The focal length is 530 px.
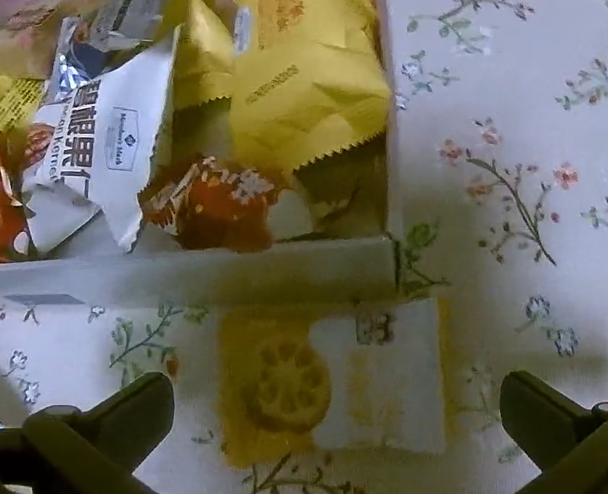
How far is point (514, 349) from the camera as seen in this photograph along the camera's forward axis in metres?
0.17

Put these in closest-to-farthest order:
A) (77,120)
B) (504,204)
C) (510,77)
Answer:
(77,120) → (504,204) → (510,77)

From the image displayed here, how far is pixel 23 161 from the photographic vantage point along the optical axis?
0.17 m

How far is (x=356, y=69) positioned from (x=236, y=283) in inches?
2.87

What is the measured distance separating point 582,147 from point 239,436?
16.6 cm

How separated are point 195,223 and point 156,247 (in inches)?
0.70

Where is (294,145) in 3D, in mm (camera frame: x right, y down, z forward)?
(-3, -33, 171)

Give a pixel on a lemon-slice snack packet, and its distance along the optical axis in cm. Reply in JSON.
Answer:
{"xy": [333, 383], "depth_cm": 15.6}

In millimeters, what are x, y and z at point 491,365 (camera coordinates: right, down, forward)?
(60, 38, 165)

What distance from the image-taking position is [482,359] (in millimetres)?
166

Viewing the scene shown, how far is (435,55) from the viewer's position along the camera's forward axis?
0.708 feet

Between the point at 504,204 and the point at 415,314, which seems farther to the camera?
the point at 504,204

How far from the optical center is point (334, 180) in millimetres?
167

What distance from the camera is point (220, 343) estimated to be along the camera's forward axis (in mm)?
180

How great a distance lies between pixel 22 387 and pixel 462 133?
20.0 cm

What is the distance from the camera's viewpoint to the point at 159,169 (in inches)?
6.83

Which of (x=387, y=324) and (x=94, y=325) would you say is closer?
(x=387, y=324)

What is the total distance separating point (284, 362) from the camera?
0.16 meters
